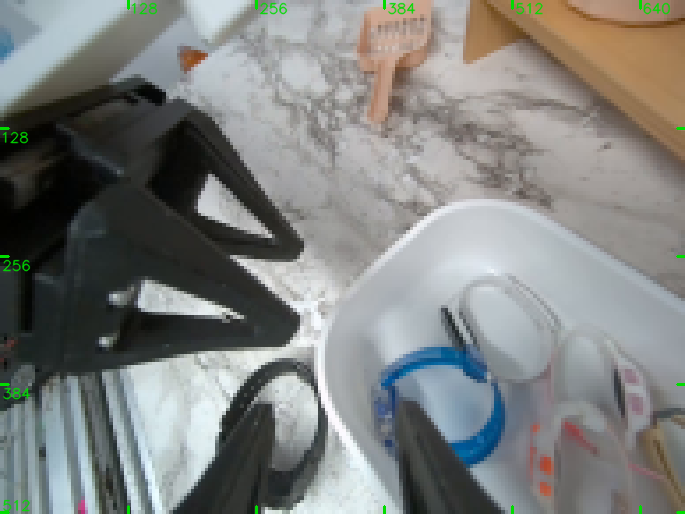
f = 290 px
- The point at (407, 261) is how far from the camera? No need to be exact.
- 20cm
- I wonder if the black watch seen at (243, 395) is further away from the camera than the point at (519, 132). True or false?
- False
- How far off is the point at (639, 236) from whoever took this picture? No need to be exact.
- 22cm
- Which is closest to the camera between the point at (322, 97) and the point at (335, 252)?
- The point at (335, 252)
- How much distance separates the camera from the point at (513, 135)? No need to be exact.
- 28cm
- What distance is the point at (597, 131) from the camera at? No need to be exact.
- 26cm
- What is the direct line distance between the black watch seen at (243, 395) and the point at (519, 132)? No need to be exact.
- 32cm
